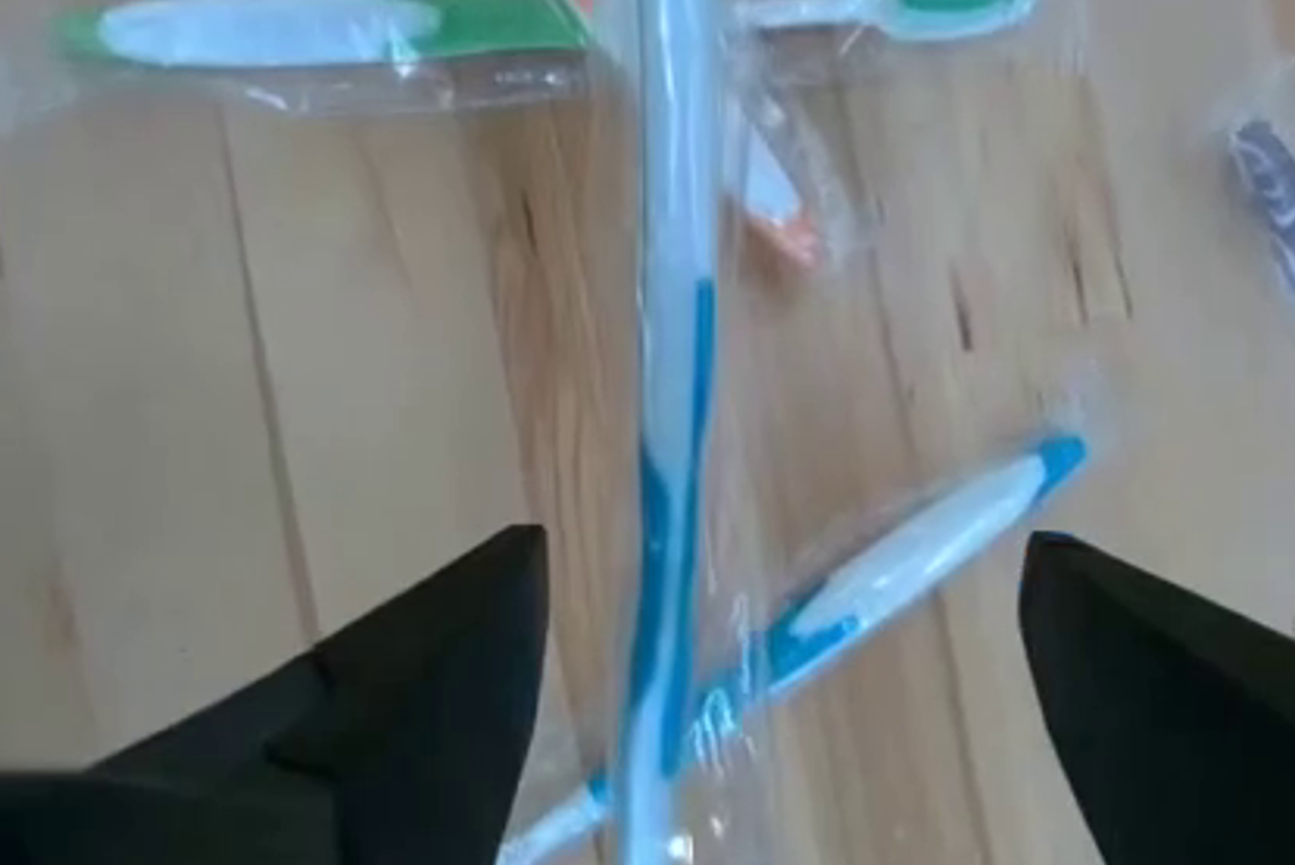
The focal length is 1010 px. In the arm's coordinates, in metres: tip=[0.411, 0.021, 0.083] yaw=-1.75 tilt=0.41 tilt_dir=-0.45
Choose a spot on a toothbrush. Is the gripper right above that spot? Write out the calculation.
Toothbrush: pixel (875, 585)
Where the gripper would land: (689, 508)
Error right in the picture ≈ 0.037 m
Error up in the picture ≈ -0.015 m
Picture right, in the arm's axes = (cos(yaw), sin(yaw)) = (cos(-1.75), sin(-1.75)) = (-0.178, -0.984)
Picture up, in the arm's axes = (-sin(yaw), cos(yaw)) = (0.984, -0.178)
Move = error right · picture right + error up · picture up = 0.037 · (-0.178, -0.984) + (-0.015) · (0.984, -0.178) = (-0.021, -0.034) m
Goal = tip + move = (0.411, 0.021) + (-0.021, -0.034) = (0.390, -0.013) m
Distance to move = √((-0.021)² + (-0.034)²) = 0.040 m
Lined up (within 0.02 m)? 0.040 ≥ 0.02, so no
